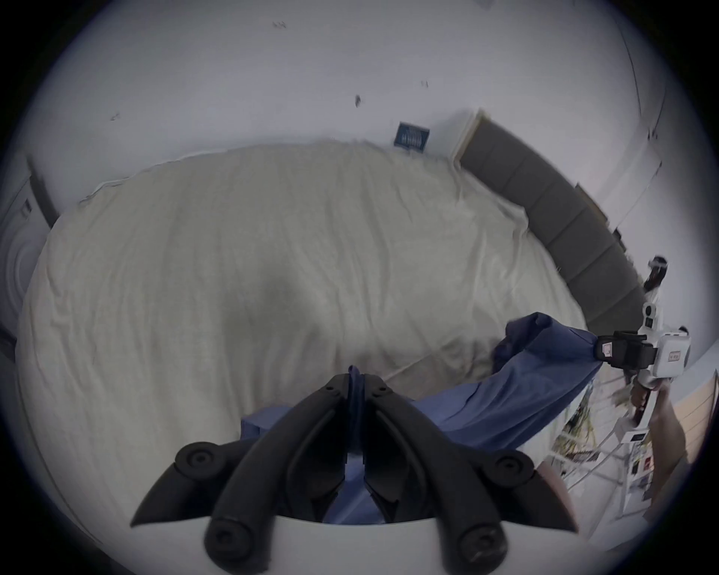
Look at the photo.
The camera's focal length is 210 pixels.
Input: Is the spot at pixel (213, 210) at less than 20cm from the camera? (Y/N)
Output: N
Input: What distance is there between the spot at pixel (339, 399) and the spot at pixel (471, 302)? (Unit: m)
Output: 0.403m
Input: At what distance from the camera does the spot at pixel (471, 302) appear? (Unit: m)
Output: 0.406m
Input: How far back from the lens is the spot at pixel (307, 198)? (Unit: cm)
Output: 45.0cm
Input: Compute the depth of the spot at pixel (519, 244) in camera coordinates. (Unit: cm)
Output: 57.7cm
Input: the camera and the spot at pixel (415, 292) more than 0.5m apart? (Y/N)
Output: N
